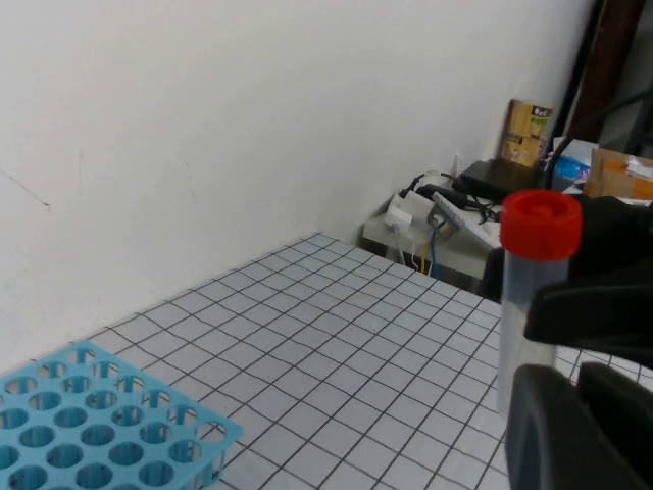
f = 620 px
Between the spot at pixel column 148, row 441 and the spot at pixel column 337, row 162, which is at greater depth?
spot at pixel column 337, row 162
